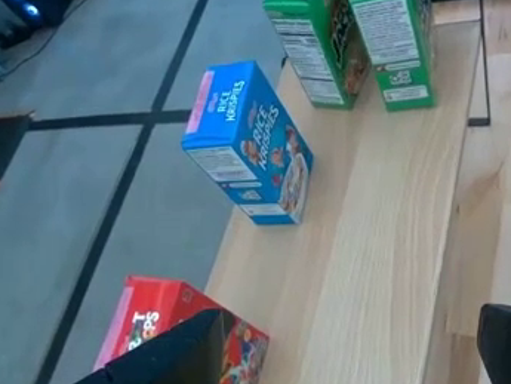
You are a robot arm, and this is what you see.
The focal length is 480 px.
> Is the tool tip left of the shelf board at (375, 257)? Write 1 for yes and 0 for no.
1
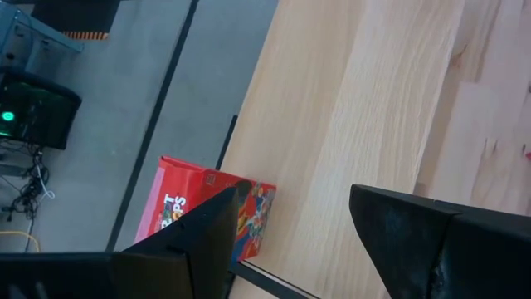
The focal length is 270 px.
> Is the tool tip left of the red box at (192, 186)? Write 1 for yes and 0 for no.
0
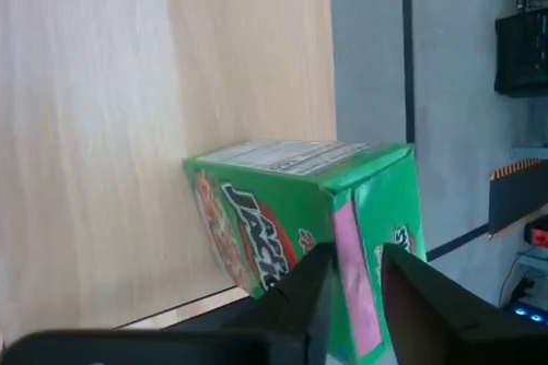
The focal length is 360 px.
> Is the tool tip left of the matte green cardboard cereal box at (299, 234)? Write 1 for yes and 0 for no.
0
